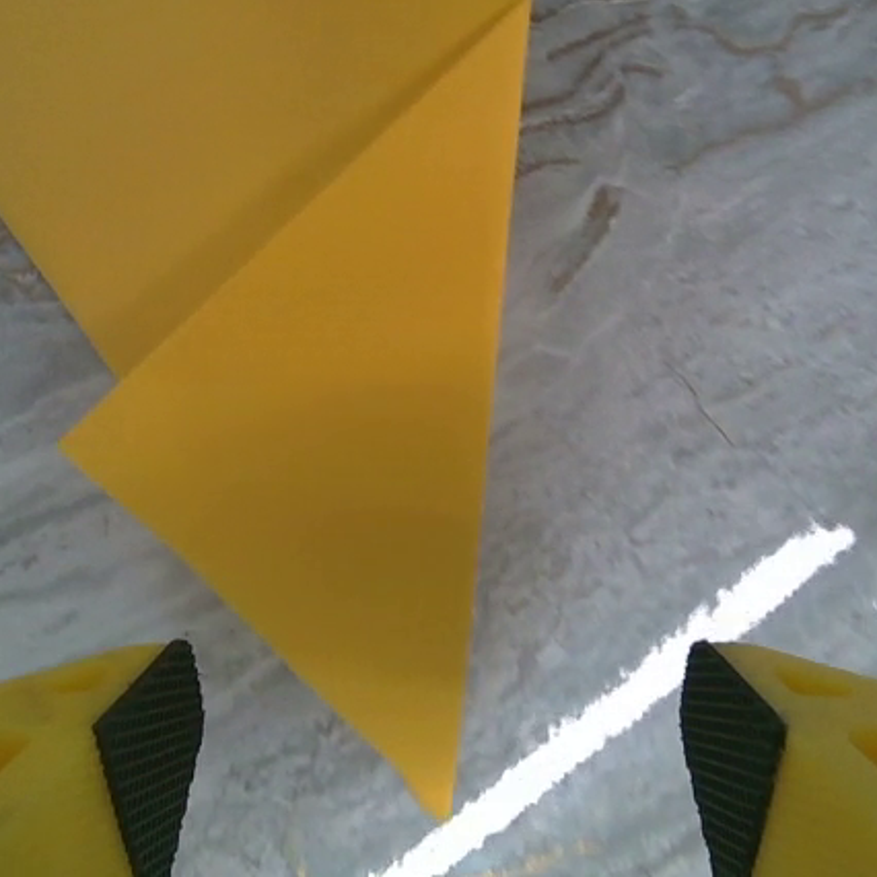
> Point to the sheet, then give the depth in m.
295,301, 0.114m
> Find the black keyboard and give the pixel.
There isn't a black keyboard in this view.
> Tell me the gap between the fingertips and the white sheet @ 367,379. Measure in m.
I can't see the white sheet here.
